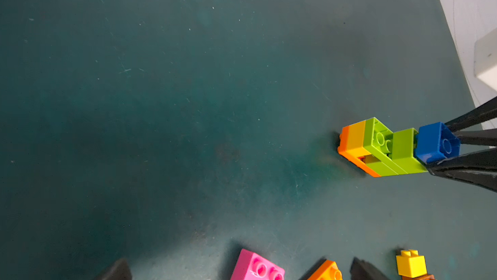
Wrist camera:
Q: If a hand at the photo's centre retreats from the blue brick @ column 439, row 145, does it go left or right?
A: left
Q: A person facing toward the camera: which side of the magenta square is the blue brick @ column 439, row 145 on for them, right or left?
A: left
